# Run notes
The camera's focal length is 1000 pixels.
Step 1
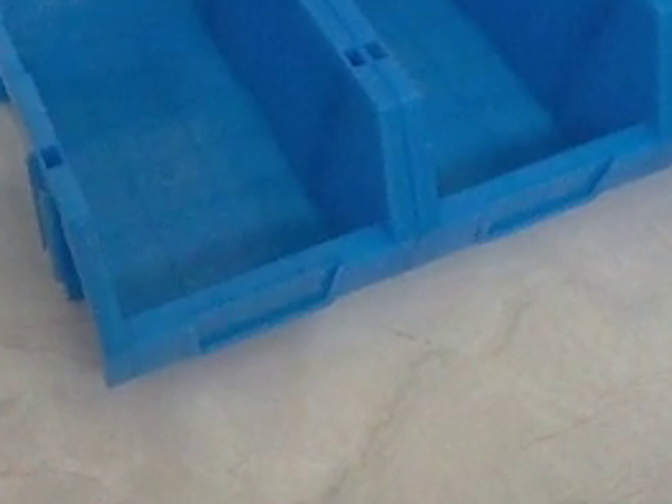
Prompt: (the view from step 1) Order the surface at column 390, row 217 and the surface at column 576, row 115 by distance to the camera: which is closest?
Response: the surface at column 390, row 217

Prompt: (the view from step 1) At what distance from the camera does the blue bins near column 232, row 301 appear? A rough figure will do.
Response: 0.44 meters

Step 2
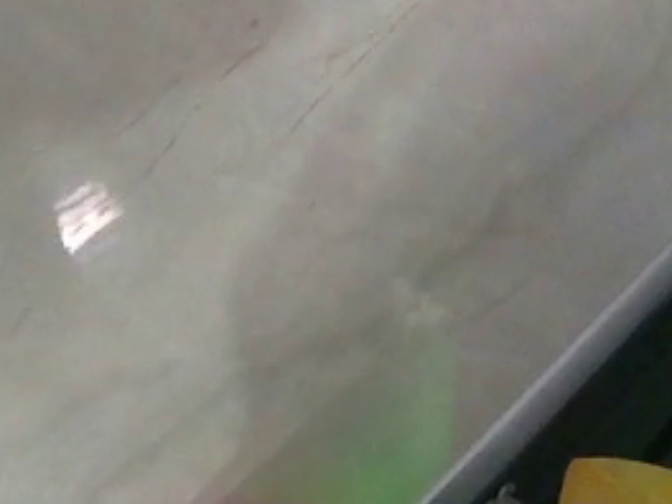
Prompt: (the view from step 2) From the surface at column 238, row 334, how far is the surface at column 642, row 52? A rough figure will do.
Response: 0.10 meters

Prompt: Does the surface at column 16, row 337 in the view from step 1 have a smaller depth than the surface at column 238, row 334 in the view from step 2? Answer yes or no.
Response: no

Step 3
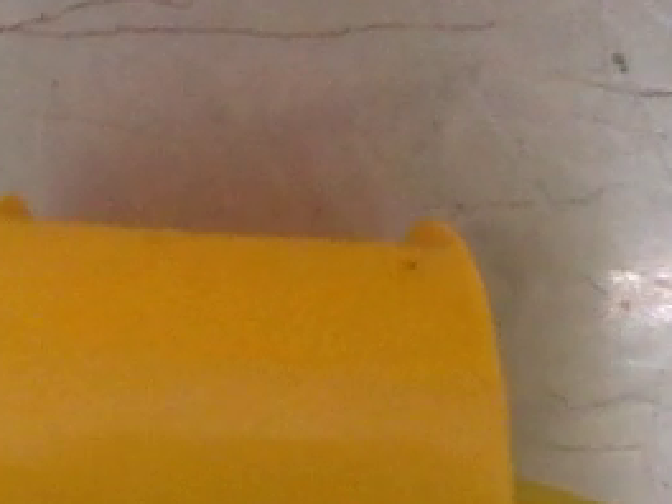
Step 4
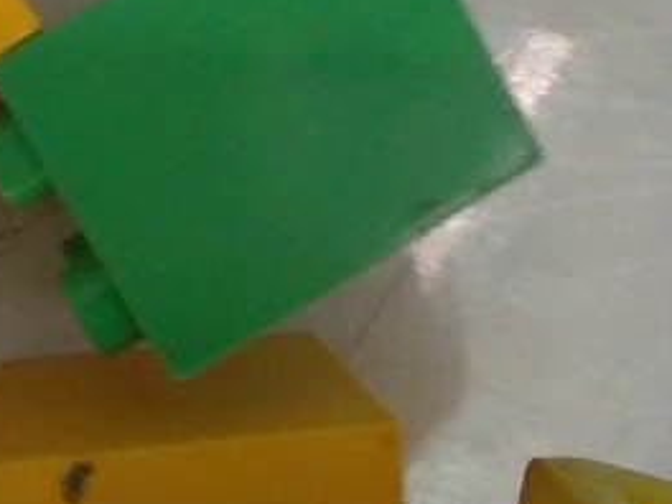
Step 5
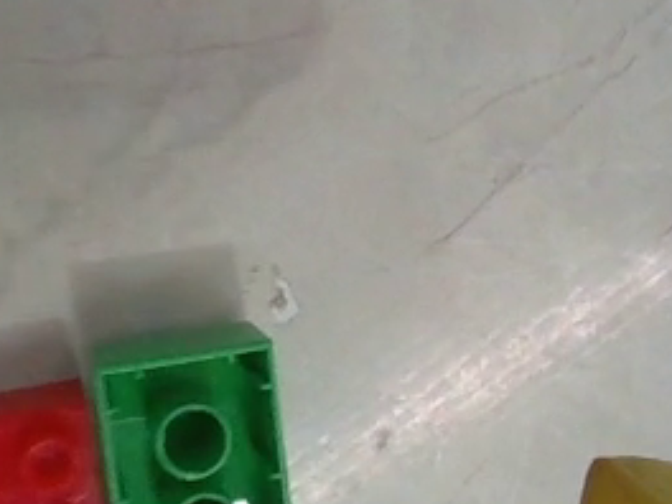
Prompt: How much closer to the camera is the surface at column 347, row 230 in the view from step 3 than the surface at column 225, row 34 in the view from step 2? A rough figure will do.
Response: 0.06 meters

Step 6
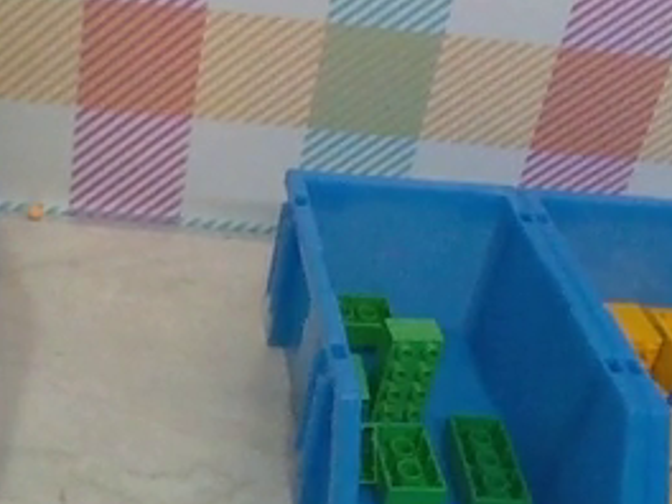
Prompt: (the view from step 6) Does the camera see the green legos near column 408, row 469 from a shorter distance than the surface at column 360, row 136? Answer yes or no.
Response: yes

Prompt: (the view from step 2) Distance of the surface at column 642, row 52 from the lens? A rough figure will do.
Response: 0.20 meters

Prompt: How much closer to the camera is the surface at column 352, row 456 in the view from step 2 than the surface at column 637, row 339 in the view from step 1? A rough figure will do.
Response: 0.35 meters

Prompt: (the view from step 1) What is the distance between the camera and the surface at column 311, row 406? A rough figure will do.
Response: 0.48 meters

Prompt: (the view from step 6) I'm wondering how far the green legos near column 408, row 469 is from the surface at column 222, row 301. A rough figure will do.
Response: 0.19 meters

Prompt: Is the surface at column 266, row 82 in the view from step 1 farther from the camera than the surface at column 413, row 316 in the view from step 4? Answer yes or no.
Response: yes

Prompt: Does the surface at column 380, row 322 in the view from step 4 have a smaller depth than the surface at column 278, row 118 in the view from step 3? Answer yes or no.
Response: no

